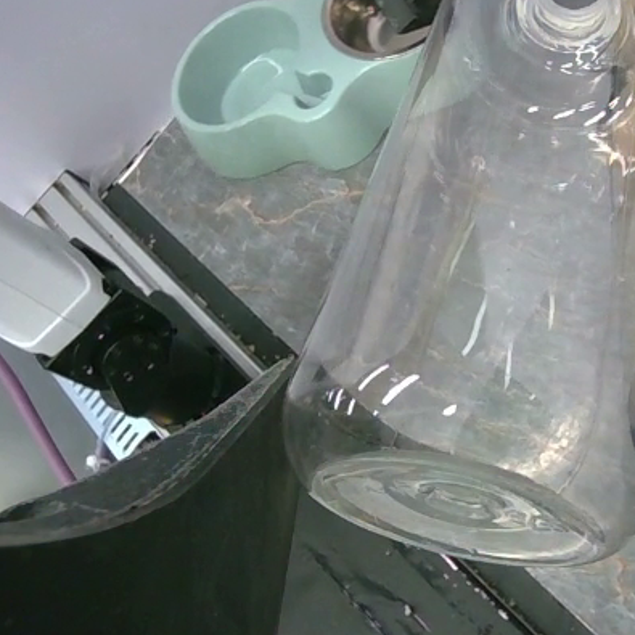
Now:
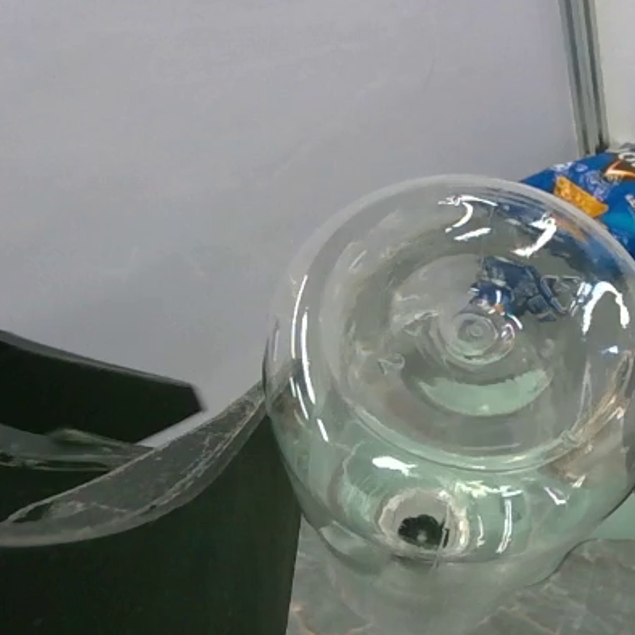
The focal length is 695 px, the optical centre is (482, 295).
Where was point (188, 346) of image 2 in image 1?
out of view
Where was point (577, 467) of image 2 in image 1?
moved
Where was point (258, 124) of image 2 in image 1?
out of view
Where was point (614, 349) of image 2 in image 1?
moved
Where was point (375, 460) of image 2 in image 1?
moved
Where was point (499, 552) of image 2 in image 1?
moved
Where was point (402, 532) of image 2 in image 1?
moved
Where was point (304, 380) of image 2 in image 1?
moved
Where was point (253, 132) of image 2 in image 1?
out of view
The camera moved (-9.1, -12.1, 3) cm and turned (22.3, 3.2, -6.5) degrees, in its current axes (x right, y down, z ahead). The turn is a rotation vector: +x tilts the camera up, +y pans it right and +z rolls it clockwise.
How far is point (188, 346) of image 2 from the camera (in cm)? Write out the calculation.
Match in image 1: out of view, so can't triangulate
Estimated depth ≈ 63.8 cm
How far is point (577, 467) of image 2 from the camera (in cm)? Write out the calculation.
Match in image 1: it moved, so can't triangulate
Estimated depth ≈ 11.0 cm
